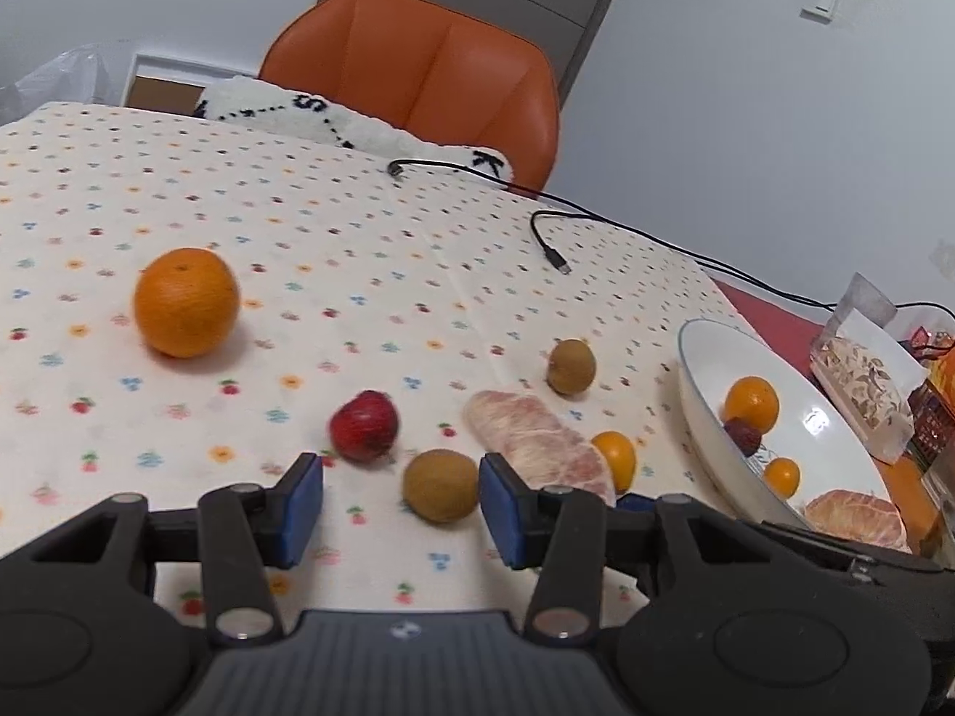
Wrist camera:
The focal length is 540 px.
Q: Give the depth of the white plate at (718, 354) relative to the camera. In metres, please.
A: Approximately 0.328 metres
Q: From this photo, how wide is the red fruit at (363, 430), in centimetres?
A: Approximately 2.5 centimetres
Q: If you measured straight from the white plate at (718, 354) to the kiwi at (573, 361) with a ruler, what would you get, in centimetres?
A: Approximately 14.9 centimetres
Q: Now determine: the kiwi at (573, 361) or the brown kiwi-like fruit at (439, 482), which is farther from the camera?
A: The kiwi
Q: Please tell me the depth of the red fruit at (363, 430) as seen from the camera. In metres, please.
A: Approximately 0.180 metres
